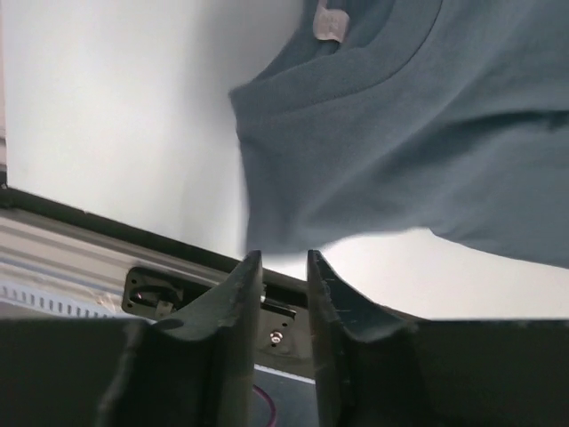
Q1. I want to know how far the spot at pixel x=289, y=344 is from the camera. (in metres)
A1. 0.444 m

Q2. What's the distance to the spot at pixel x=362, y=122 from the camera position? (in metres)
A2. 0.262 m

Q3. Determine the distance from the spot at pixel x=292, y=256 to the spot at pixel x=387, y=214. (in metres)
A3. 0.115 m

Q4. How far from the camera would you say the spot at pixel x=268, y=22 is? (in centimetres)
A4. 26.8 cm

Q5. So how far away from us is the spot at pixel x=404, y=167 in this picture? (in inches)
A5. 11.5 in

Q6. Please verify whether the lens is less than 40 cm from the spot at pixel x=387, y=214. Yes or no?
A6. yes

